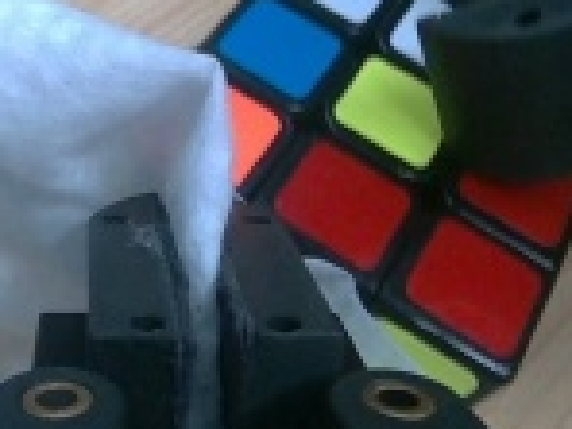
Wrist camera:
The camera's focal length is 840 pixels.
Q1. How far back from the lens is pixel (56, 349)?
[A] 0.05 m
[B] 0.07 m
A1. B

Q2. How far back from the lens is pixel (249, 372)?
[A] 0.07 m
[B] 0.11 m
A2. A

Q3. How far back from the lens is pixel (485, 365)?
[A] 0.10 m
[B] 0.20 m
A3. A

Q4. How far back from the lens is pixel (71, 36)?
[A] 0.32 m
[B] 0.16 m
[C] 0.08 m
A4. C

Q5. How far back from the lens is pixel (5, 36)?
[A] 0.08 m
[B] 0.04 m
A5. A

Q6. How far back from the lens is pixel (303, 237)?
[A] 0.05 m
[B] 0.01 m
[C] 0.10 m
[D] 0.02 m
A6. C

